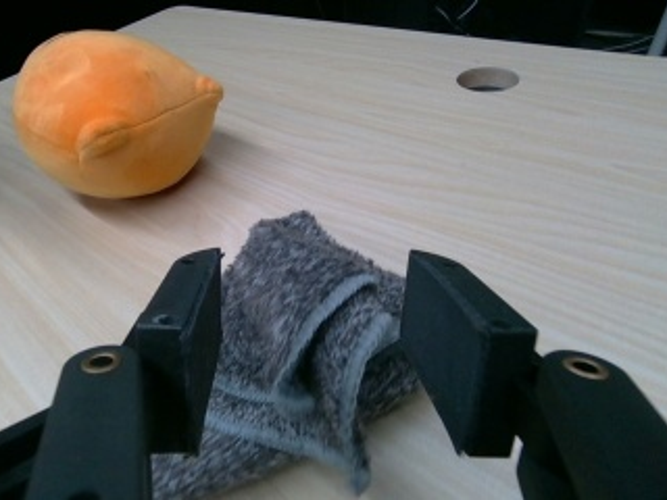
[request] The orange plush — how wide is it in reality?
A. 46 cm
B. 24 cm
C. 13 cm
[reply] C
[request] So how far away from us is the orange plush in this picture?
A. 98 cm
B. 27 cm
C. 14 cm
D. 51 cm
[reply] B
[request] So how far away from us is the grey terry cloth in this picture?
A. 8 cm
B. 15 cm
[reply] B
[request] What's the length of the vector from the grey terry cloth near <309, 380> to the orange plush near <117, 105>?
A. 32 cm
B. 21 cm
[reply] B
